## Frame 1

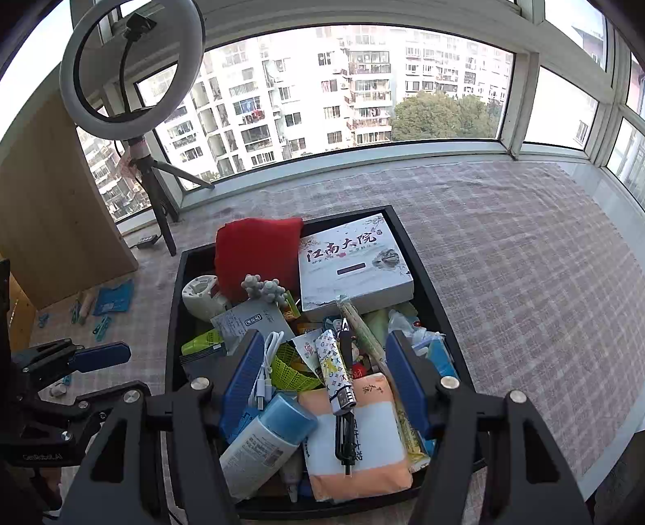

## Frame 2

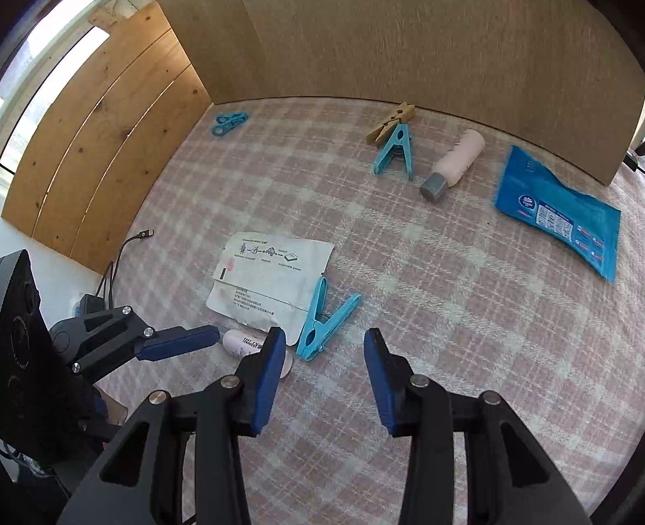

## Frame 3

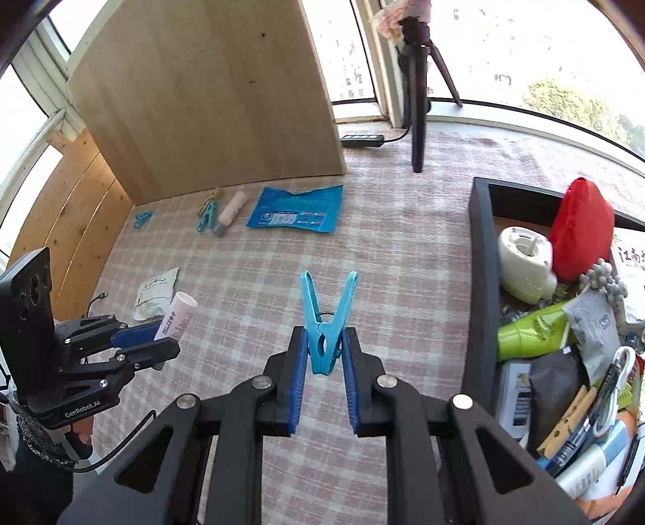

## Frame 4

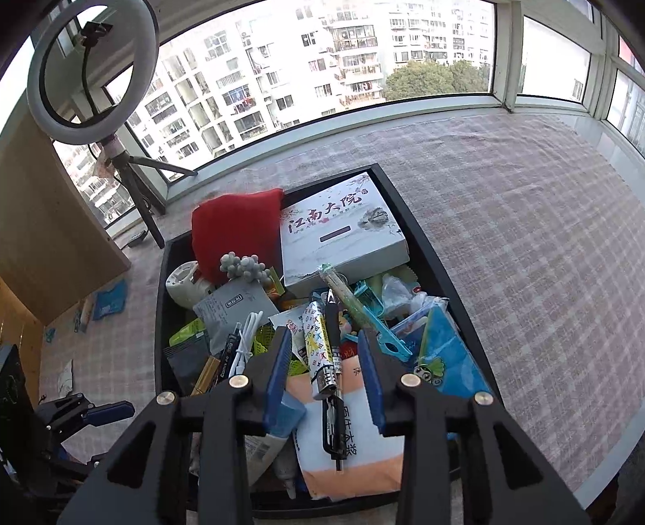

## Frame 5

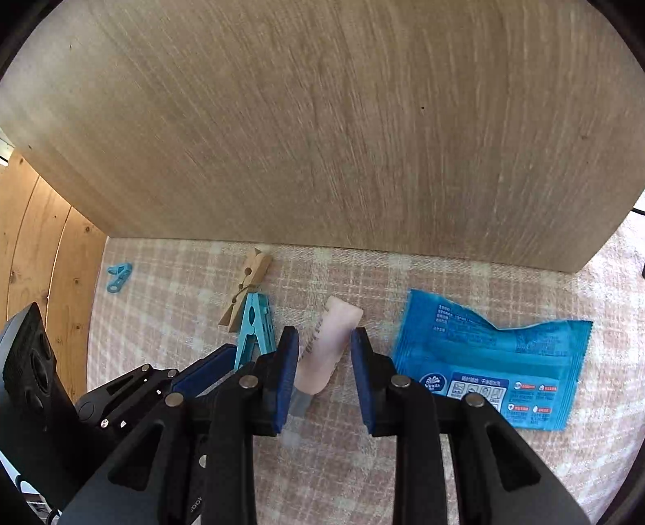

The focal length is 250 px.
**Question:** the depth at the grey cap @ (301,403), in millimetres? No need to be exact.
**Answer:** About 129 millimetres.

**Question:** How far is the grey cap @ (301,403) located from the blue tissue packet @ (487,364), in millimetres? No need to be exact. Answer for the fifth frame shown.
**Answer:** Roughly 106 millimetres.

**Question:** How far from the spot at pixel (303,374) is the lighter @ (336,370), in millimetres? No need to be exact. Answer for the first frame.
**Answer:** roughly 37 millimetres

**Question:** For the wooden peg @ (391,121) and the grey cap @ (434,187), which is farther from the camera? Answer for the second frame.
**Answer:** That's the wooden peg.

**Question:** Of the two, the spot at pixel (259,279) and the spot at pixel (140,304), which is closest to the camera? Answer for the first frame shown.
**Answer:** The nearer one is the spot at pixel (259,279).

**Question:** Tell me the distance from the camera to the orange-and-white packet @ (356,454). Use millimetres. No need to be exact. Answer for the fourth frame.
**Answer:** Roughly 130 millimetres.

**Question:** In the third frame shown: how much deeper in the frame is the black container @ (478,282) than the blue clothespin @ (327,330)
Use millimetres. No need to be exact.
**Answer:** It's 65 millimetres farther away.

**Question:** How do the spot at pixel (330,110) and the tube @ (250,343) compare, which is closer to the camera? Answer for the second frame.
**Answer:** The tube @ (250,343) is in front.

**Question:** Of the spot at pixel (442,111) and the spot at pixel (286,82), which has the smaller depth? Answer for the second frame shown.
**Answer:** Should be the spot at pixel (442,111).

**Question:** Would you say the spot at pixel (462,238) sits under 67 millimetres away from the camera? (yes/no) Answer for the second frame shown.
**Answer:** no

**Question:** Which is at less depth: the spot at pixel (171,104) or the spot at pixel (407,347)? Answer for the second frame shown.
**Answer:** That would be the spot at pixel (407,347).

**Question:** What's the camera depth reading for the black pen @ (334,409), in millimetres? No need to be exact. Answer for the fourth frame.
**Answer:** Roughly 149 millimetres from the viewpoint.

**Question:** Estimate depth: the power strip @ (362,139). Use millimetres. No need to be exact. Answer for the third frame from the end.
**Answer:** 316 millimetres.

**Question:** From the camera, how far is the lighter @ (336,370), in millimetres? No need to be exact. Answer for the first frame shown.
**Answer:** I'd say 191 millimetres.

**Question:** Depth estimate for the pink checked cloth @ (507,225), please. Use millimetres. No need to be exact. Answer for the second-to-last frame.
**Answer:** About 272 millimetres.

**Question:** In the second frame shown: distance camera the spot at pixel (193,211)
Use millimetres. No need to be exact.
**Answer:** The spot at pixel (193,211) sits about 259 millimetres away.

